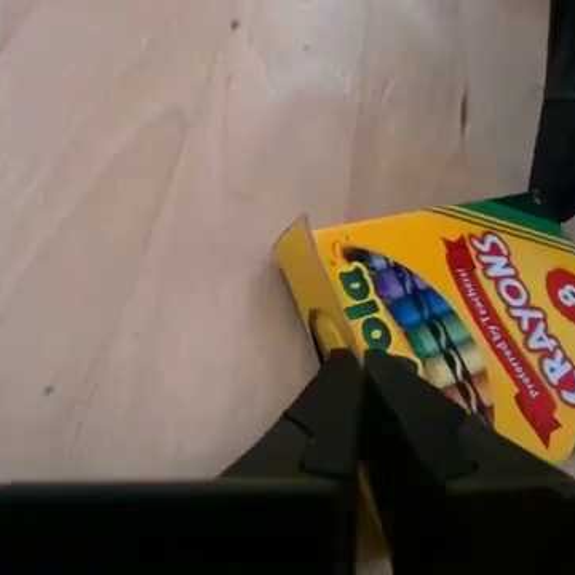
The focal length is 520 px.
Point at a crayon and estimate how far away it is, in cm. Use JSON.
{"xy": [430, 342], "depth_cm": 10.7}
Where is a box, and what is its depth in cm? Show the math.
Position in the image: (457, 286)
Endpoints: (392, 217), (560, 460)
Size in the image = √((560 - 392)² + (460 - 217)²) = 295 px
Real size ≈ 6.3 cm
Distance from the camera = focal length × real size / size in the image = 520 × 6.3 / 295 = 11.1 cm
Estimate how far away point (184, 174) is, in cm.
11.9
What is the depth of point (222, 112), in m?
0.133
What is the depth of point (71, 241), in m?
0.101
